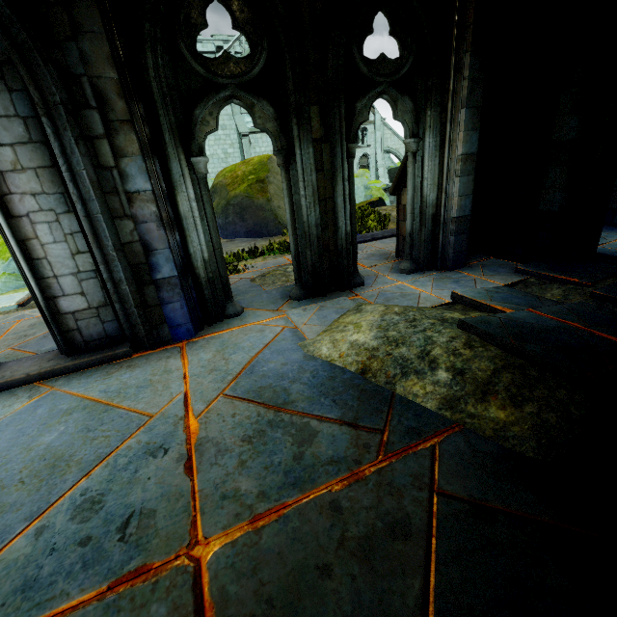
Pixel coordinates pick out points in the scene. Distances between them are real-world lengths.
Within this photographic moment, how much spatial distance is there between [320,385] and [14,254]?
3.52m

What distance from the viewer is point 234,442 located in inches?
96.8

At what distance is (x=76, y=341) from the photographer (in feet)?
12.4

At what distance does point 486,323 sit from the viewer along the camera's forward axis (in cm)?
300

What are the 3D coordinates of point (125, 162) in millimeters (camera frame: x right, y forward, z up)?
(-1956, 3303, 1564)

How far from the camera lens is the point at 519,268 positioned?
202 inches

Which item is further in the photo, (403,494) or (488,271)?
(488,271)

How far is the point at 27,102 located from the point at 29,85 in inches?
6.7

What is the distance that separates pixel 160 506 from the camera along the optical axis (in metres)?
2.04

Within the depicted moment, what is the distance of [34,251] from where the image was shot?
3316 mm

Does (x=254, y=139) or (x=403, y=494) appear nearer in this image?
(x=403, y=494)

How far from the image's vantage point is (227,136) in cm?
2483

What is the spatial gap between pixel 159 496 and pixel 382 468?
1.53 m

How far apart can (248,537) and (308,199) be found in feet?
13.1

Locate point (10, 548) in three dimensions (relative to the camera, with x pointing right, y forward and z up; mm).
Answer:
(-1828, 1890, -1467)

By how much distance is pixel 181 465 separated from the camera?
2.32 m

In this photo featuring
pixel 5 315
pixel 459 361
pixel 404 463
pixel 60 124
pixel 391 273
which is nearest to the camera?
pixel 404 463

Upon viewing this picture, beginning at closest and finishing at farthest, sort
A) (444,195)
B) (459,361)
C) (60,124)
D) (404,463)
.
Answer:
(404,463), (459,361), (60,124), (444,195)

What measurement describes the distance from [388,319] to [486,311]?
1.37m

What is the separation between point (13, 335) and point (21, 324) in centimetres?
55

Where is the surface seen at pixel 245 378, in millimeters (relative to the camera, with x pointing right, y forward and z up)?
(-663, 3240, -734)

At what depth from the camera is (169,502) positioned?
6.74ft

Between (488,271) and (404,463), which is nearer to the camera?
(404,463)
